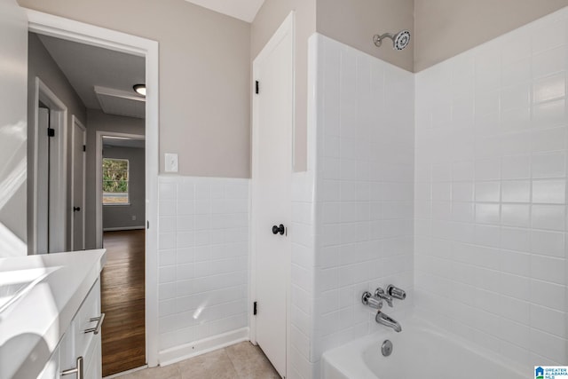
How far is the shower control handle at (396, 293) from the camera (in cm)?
152.5
